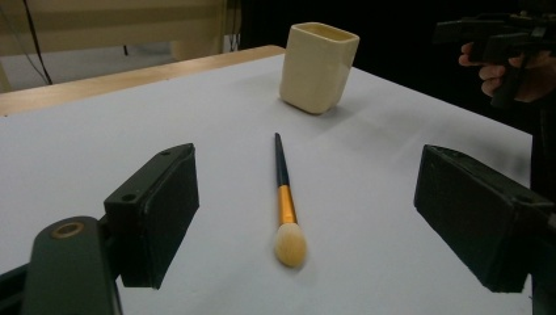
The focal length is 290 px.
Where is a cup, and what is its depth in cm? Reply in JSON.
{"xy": [321, 47], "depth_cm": 36.9}
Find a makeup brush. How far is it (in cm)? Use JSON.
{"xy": [290, 246], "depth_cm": 21.8}
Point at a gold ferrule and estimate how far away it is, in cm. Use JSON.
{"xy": [286, 208], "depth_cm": 25.4}
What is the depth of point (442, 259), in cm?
25.3
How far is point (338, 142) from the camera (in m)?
0.381
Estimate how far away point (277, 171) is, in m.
0.300
